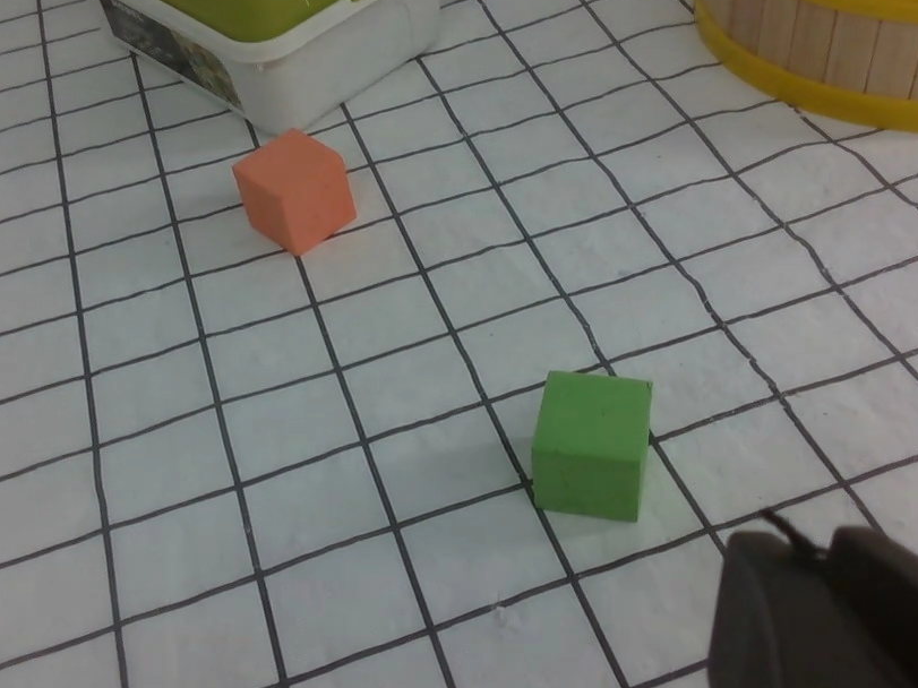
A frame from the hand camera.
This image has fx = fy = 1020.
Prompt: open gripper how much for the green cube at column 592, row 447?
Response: 3.6 cm, roughly.

